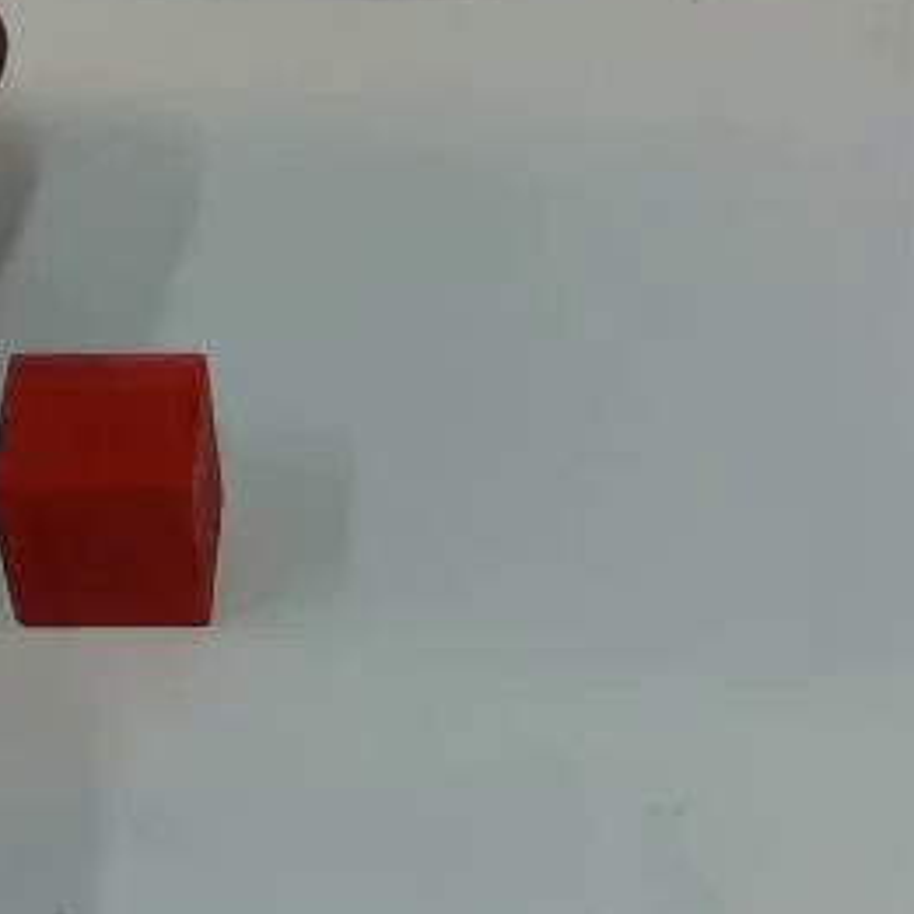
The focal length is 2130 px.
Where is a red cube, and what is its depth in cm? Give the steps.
Location: (106, 446)
Edges: (106, 355), (106, 625)
Apparent size = 625 - 355 = 270 px
Physical size ≈ 6.6 cm
Depth = focal length × physical size / apparent size = 2130 × 6.6 / 270 = 52.1 cm
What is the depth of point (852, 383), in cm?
57.2
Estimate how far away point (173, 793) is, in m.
0.496
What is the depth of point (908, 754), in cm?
49.0
